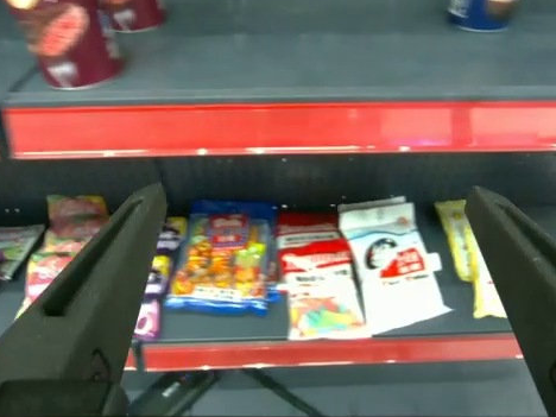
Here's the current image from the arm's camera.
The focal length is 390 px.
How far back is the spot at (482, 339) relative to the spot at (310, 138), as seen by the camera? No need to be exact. 298 mm
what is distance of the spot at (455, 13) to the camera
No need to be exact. 429 mm
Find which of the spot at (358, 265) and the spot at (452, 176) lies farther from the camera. the spot at (452, 176)
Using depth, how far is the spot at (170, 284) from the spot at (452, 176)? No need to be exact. 567 mm
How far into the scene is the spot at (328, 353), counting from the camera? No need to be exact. 612 mm
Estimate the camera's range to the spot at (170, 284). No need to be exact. 667 mm
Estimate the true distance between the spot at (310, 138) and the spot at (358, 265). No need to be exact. 388 mm
